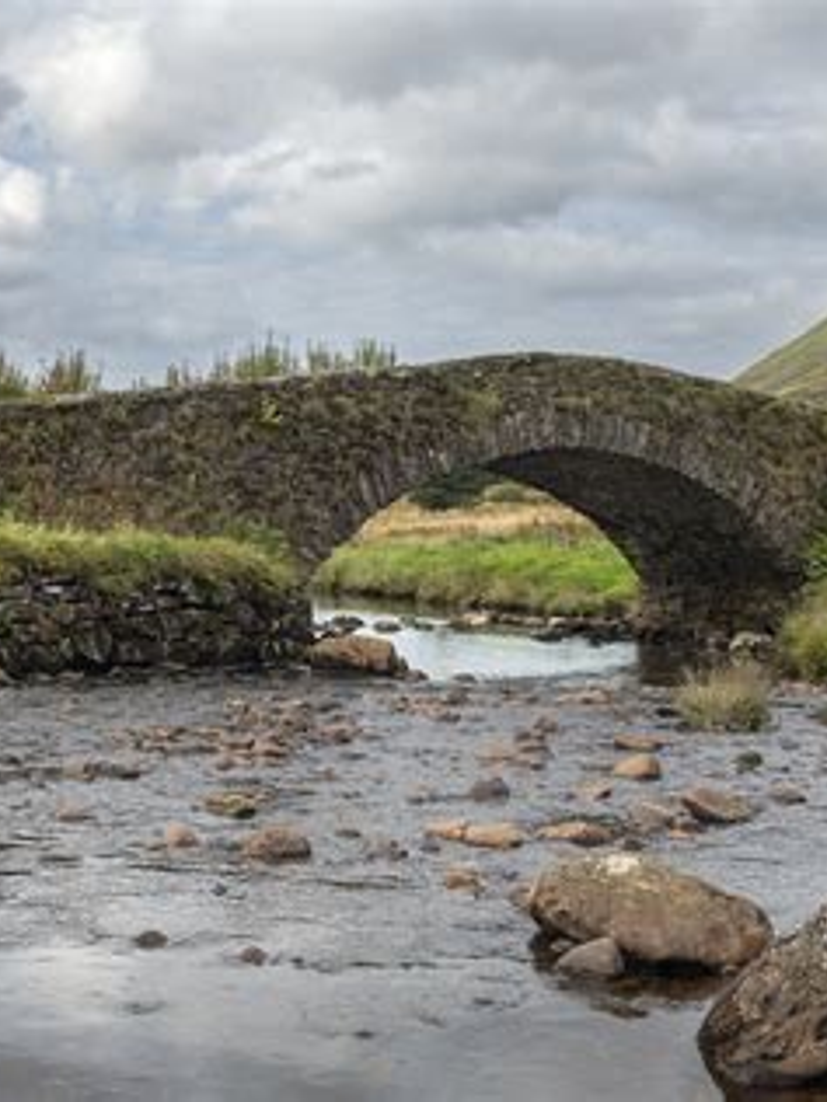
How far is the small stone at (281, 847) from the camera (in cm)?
859.4
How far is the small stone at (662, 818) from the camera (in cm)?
985.2
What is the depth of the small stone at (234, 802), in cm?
984.4
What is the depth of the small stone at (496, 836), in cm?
910.2
